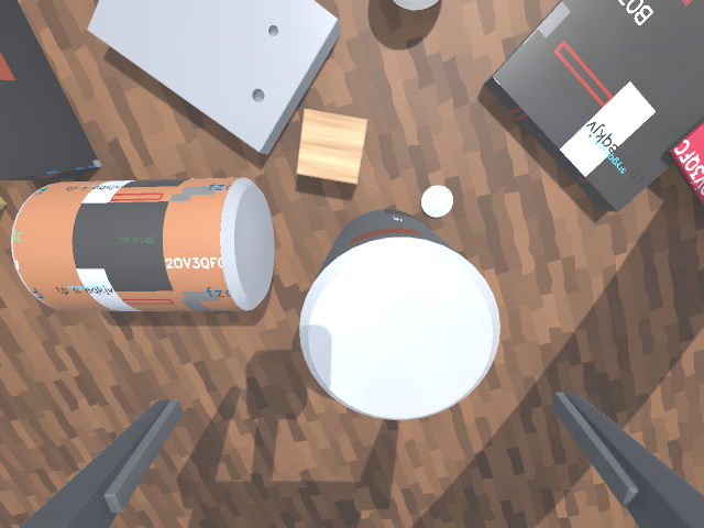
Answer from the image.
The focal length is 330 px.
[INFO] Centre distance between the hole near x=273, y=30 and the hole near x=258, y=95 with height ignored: 0.033 m
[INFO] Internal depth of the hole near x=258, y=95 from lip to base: 0.006 m
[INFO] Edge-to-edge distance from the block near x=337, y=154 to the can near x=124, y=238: 0.023 m
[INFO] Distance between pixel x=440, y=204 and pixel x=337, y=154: 0.073 m
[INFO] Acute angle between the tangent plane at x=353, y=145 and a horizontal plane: 0°
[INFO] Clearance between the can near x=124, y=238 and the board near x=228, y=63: 0.018 m
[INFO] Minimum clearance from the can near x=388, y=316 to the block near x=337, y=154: 0.019 m
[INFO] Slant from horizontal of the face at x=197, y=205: 42°
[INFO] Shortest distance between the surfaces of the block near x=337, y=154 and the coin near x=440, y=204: 0.042 m
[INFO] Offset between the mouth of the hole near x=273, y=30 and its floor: 0.004 m
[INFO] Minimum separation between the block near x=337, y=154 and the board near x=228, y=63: 0.009 m
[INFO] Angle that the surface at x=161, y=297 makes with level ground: 33°
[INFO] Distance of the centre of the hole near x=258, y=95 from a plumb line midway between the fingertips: 0.124 m
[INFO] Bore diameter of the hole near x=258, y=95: 0.007 m
